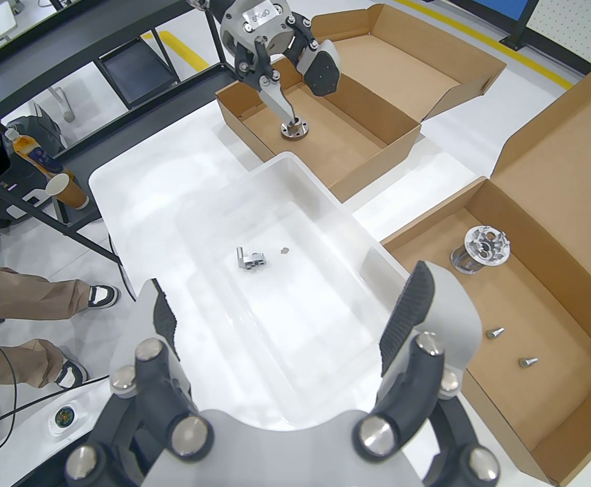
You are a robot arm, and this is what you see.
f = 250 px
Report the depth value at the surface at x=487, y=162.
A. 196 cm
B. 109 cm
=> B
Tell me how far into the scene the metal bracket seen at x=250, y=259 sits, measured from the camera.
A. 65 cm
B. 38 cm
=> B
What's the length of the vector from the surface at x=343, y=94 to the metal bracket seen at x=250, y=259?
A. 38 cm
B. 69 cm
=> A
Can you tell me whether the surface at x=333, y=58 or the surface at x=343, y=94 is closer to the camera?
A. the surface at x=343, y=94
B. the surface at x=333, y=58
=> B
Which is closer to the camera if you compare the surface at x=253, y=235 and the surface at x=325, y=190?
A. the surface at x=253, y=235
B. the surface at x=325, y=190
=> B
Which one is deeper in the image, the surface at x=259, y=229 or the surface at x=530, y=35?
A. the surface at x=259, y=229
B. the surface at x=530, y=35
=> B
